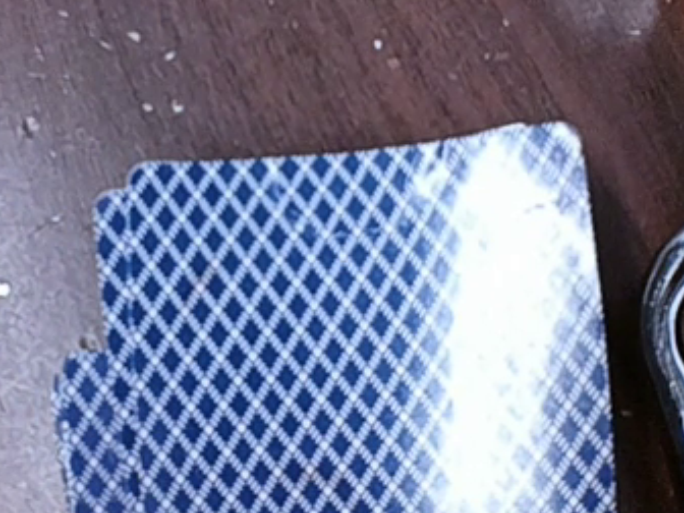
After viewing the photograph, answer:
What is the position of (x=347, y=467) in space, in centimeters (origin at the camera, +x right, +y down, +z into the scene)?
(0.1, 2.5, 7.9)

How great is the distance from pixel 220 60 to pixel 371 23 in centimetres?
2.6

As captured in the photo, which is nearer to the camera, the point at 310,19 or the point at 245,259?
the point at 245,259

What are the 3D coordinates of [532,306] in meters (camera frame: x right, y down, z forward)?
(0.023, 0.006, 0.081)

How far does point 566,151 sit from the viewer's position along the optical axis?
85 millimetres

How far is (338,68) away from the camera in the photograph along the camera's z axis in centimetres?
10.9

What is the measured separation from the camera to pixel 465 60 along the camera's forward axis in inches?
4.30

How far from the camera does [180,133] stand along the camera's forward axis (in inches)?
4.22

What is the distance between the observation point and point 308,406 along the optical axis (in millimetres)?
80

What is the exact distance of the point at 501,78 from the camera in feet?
0.357

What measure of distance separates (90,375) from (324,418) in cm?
3.0

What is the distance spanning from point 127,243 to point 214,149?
2.7cm

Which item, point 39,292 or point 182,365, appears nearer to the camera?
point 182,365

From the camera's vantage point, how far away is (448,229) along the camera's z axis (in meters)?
0.084

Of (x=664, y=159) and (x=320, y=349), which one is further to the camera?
(x=664, y=159)

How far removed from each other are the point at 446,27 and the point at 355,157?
3.8 cm

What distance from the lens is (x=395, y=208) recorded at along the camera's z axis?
85mm

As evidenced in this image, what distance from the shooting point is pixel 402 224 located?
0.276 ft

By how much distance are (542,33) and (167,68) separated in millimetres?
63

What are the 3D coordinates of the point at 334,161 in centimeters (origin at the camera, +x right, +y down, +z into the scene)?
(-0.1, -1.2, 8.7)
